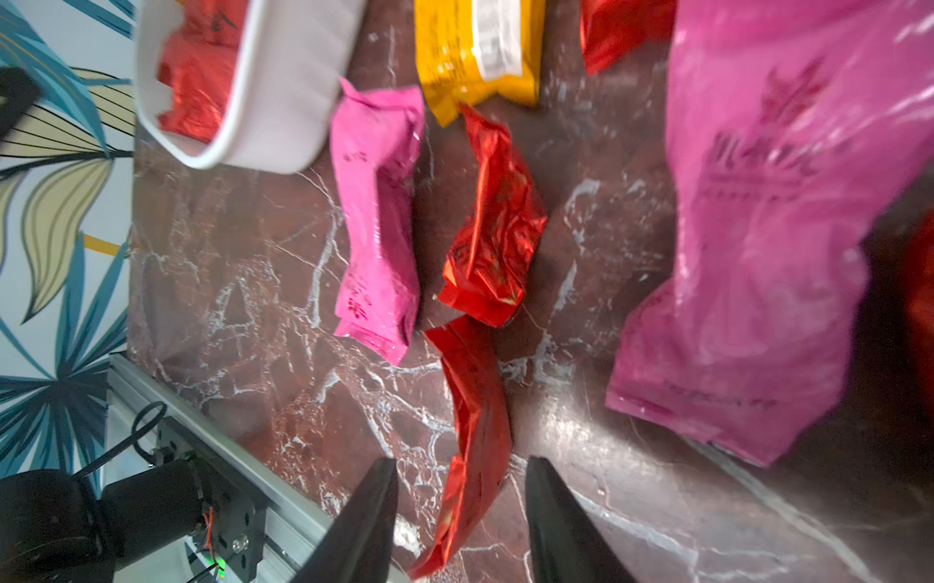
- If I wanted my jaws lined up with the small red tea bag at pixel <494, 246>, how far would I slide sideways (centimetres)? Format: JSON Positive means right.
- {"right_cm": 1.4}
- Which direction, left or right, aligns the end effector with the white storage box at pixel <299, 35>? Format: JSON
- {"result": "left"}
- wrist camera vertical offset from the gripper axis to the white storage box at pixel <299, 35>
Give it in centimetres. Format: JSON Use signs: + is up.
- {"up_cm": 12.3}
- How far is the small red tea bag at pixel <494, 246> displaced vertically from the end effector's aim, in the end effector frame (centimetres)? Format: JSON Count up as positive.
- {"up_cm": 3.9}
